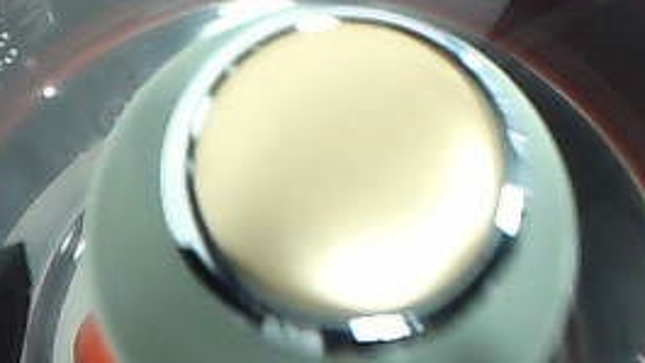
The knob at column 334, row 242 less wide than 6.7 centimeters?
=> Yep
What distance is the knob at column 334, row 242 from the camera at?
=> 13.8 centimeters from the camera.
